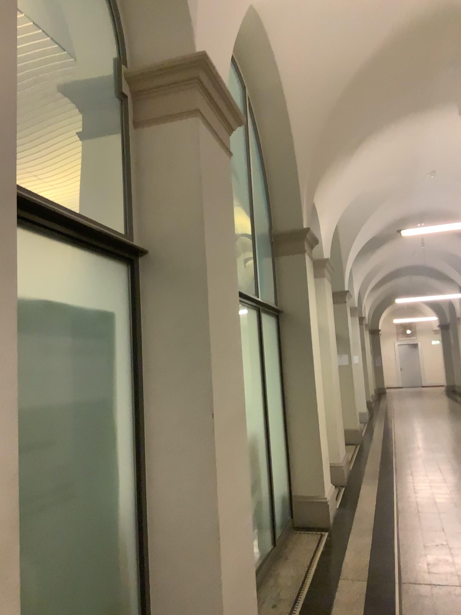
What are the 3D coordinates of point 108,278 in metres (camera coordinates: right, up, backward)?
(-0.52, 0.09, -2.19)

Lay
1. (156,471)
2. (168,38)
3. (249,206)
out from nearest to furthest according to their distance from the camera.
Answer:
1. (156,471)
2. (168,38)
3. (249,206)

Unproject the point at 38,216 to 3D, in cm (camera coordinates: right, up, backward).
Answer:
(-62, 28, -167)

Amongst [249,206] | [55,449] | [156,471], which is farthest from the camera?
[249,206]

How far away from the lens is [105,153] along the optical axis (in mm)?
2330

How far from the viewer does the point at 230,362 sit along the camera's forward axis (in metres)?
2.52

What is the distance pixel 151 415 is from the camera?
2305mm

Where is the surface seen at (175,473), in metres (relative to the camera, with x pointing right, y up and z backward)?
(-0.24, -0.75, -2.25)

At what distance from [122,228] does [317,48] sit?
10.9 feet

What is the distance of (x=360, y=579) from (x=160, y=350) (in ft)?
8.70

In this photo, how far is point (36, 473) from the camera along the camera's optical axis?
161 centimetres

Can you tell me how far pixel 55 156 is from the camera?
189cm

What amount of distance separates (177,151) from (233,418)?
1.31m

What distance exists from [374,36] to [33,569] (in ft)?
16.6

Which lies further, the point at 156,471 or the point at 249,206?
the point at 249,206

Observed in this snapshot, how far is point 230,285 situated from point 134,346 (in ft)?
1.80

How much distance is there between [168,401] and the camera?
90.1 inches

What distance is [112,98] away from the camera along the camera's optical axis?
92.0 inches

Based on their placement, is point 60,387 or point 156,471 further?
point 156,471

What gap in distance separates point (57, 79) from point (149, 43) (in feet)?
2.30

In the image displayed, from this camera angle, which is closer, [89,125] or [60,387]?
[60,387]

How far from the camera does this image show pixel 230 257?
2475 millimetres

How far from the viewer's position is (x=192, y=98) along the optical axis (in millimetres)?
2455
